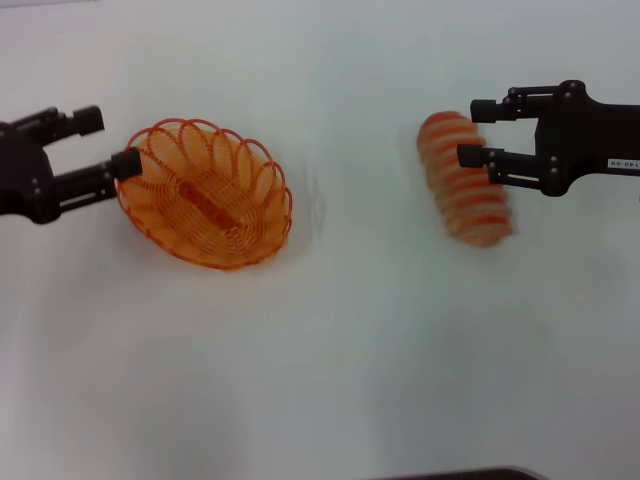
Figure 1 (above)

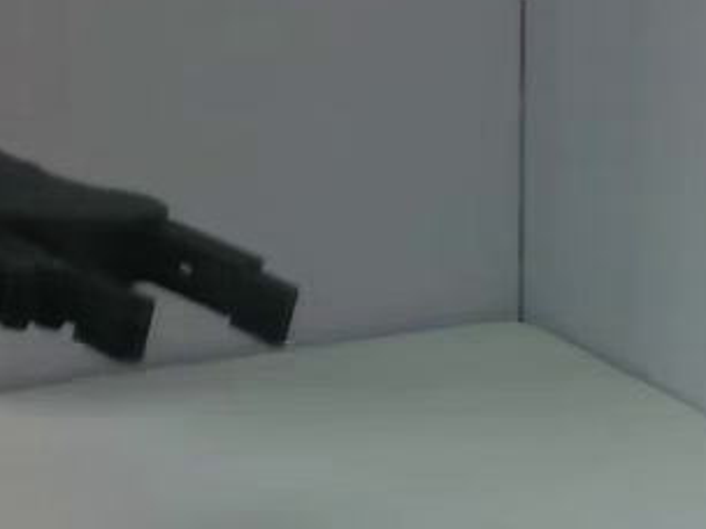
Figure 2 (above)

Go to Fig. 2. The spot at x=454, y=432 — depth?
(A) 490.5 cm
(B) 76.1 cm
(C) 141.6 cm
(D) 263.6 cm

B

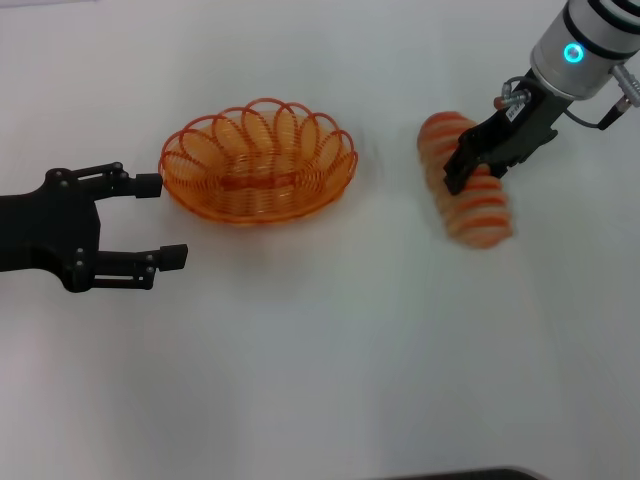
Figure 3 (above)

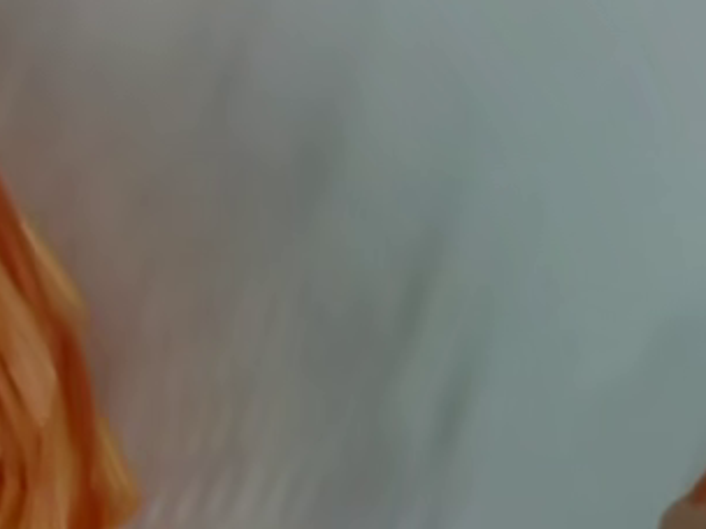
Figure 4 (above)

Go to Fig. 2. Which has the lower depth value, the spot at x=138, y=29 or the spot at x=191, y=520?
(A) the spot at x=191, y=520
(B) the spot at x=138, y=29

A

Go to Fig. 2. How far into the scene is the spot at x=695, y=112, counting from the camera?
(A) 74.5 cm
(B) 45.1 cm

A

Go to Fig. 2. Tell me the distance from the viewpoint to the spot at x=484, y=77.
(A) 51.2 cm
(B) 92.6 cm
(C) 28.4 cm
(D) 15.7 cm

B

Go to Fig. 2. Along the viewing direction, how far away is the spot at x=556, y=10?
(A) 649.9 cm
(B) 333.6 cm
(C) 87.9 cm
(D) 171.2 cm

C

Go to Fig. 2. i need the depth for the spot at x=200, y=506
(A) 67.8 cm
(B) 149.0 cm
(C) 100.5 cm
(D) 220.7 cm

A

